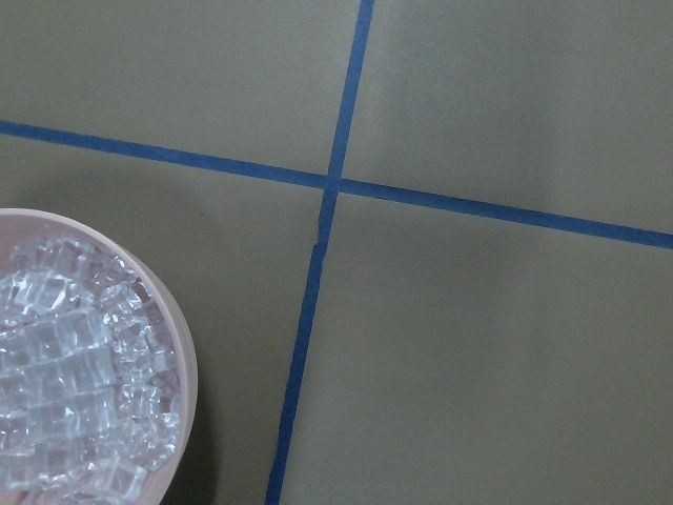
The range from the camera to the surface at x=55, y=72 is 37 centimetres.
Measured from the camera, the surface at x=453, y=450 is 34 centimetres away.
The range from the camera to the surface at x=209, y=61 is 36 centimetres.
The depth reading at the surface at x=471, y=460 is 33 centimetres.
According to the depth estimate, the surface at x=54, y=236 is 29 centimetres from the camera.
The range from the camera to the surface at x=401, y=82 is 35 centimetres.
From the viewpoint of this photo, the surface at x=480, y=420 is 34 centimetres away.
